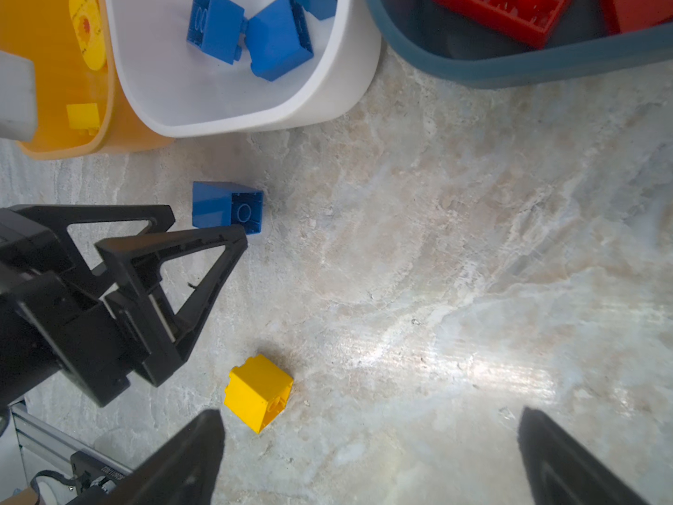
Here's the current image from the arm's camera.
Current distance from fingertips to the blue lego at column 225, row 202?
0.18 meters

